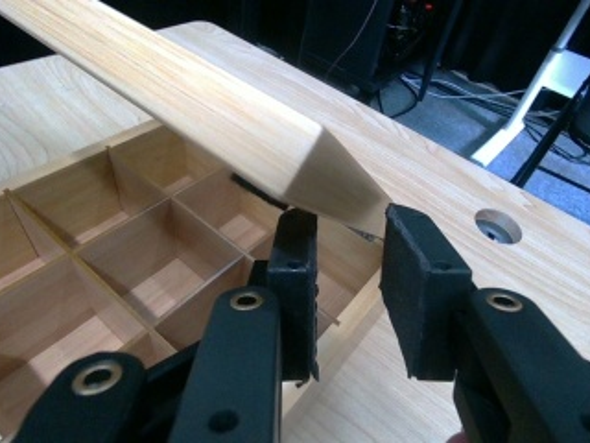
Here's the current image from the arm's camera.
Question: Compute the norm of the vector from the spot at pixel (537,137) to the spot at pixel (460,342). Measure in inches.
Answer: 78.9 inches

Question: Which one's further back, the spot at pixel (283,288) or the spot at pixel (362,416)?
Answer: The spot at pixel (362,416)

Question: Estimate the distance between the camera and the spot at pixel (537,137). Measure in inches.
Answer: 68.2 inches

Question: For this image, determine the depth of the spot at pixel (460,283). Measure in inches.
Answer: 2.9 inches

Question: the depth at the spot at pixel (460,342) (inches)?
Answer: 2.9 inches

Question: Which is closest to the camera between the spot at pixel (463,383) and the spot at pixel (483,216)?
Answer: The spot at pixel (463,383)

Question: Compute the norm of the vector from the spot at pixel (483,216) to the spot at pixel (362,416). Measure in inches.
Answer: 10.1 inches

